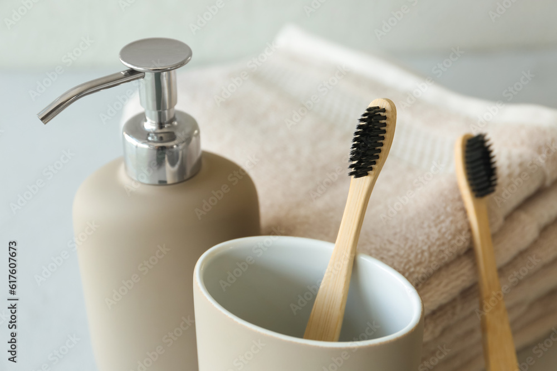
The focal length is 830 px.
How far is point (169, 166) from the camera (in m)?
0.347
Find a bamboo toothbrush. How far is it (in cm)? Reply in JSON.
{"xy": [352, 217], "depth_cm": 30.9}
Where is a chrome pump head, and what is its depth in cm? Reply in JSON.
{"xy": [160, 119], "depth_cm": 34.6}
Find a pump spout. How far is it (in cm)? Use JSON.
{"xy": [87, 90], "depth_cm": 33.7}
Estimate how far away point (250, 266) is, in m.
0.323
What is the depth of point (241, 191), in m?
0.362
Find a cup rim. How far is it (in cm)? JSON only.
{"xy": [302, 340], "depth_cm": 27.5}
